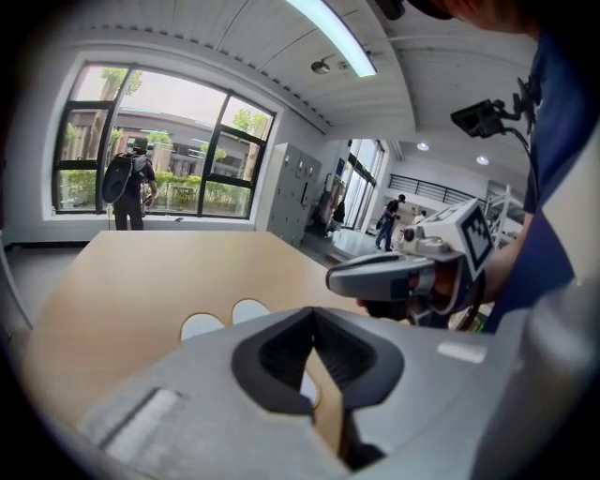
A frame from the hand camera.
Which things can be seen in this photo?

There is a table with pale round-edged objects on it, a large window, grey lockers, a ceiling light, a few people, and gripper devices.

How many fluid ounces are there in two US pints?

Two US pints contain 32 US fluid ounces.

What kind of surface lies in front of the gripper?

A light wooden tabletop

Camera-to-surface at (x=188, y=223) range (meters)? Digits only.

1.70

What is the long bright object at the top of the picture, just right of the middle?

It is a ceiling light.

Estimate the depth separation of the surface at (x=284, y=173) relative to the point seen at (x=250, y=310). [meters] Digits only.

1.77

